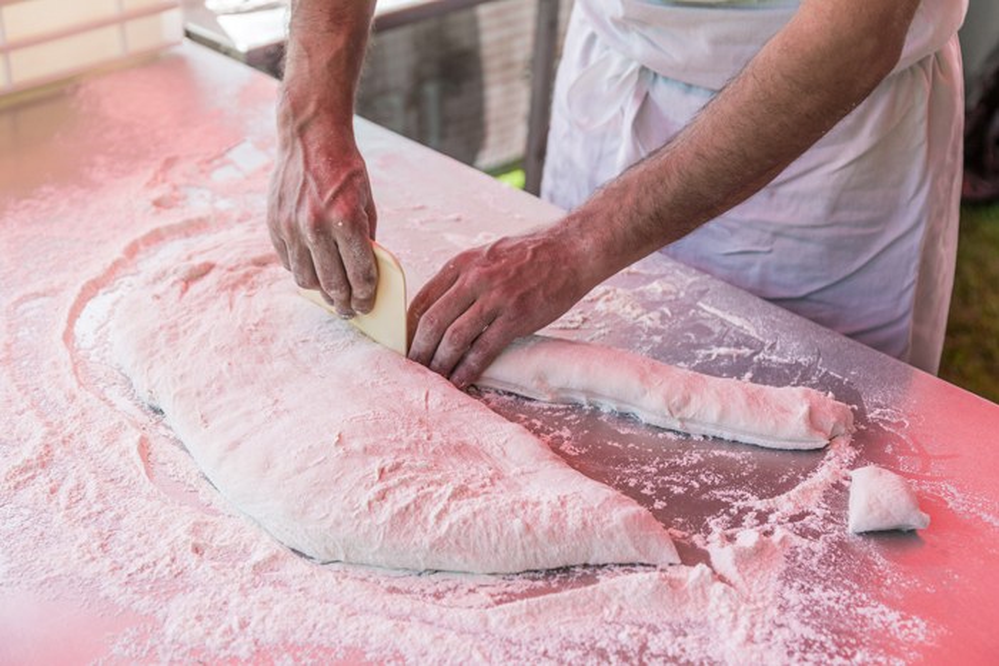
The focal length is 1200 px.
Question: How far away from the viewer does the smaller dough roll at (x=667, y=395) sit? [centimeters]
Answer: 99.2 cm or so.

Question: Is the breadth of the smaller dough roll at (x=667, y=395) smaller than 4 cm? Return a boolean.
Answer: False

